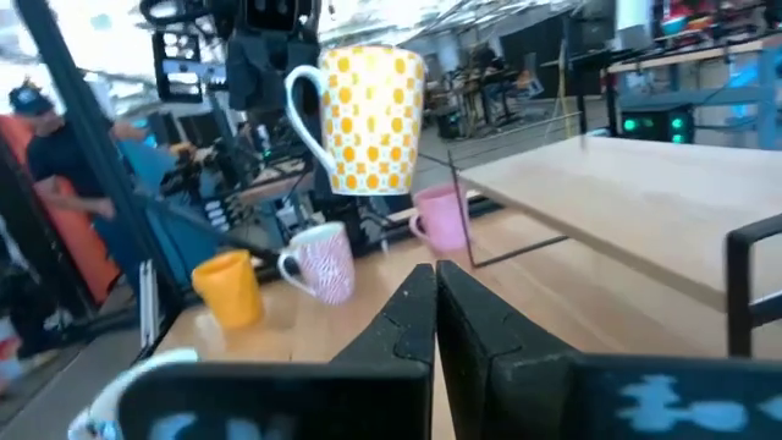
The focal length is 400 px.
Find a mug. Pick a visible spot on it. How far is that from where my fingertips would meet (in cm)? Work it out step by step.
Where the fingertips would meet: pixel (430, 287), depth ≈ 10.9 cm
Mug: pixel (368, 77), depth ≈ 27.9 cm
Ahead = object depth - fingertip depth = 27.9 - 10.9 = 17.0 cm
Right of the fingertips ≈ -2.7 cm
Down from the fingertips ≈ -11.8 cm
Distance = √(ahead² + right² + down²) = √(17.0² + (-2.7)² + (-11.8)²) = 20.9 cm
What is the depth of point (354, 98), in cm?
28.5
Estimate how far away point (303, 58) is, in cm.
33.4
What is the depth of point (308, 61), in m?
0.33
